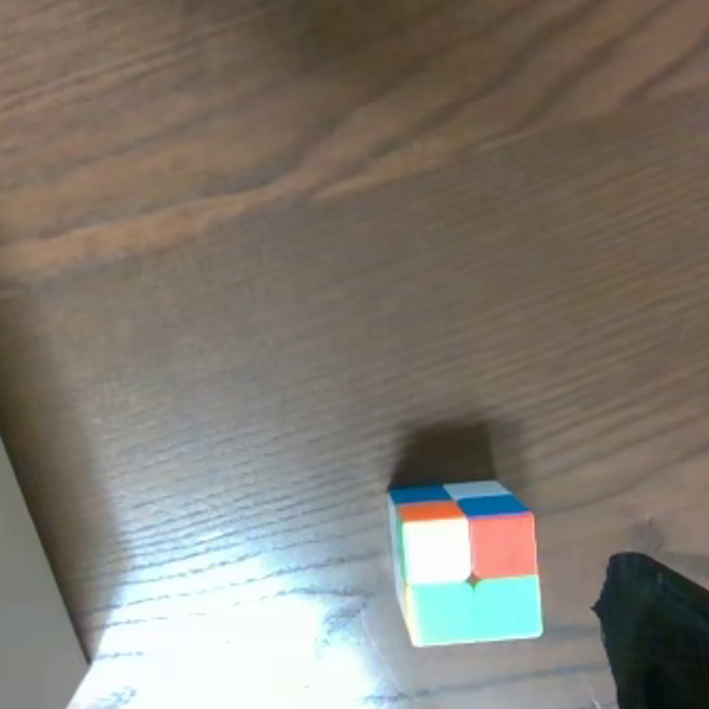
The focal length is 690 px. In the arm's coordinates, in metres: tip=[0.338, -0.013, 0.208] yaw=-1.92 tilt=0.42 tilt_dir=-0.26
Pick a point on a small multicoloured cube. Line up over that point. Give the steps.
Small multicoloured cube: pixel (463, 529)
Spot straight below the gripper: (291, 420)
Gap right in the picture: about 0.066 m
Gap up in the picture: about -0.035 m
Picture right, in the arm's axes = (cos(yaw), sin(yaw)) = (cos(-1.92), sin(-1.92)) = (-0.342, -0.940)
Picture up, in the arm's axes = (-sin(yaw), cos(yaw)) = (0.940, -0.342)
Move = gap right * picture right + gap up * picture up = 0.066 * (-0.342, -0.940) + (-0.035) * (0.940, -0.342) = (-0.055, -0.050) m
New position = tip + move = (0.338, -0.013) + (-0.055, -0.050) = (0.283, -0.063) m
Length of the move = sqrt((-0.055)^2 + (-0.050)^2) = 0.074 m
Lined up before moving (within 0.02 m)? 0.074 >= 0.02, so no
